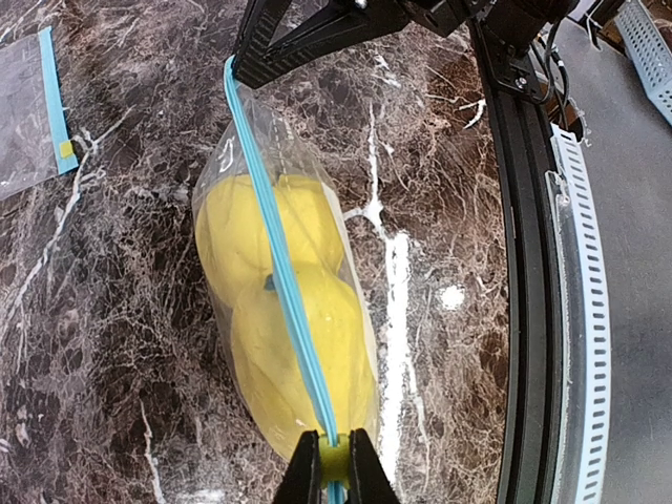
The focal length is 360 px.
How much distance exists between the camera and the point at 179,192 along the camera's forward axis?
22.8cm

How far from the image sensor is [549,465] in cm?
20.8

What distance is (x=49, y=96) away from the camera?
22.9cm

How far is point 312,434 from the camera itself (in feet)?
0.28

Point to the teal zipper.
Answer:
(275, 242)

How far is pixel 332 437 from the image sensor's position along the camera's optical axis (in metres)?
0.08

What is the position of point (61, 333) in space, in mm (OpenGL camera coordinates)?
(-171, -51, -184)

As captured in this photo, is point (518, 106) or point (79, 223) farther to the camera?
point (518, 106)

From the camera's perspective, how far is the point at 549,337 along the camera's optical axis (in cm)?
24.2

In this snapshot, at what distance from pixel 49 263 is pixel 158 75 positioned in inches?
6.91

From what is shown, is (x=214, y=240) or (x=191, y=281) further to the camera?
(x=191, y=281)

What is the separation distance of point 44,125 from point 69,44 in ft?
0.36

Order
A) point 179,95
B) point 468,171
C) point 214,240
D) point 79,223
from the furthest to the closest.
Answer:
1. point 468,171
2. point 179,95
3. point 79,223
4. point 214,240

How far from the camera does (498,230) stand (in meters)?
0.26

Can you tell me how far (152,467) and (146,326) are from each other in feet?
0.29

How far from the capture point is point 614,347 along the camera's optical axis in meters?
0.25

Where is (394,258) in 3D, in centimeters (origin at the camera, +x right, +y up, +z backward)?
(4.5, -0.4, -24.0)

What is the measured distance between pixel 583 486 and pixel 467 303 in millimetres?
202
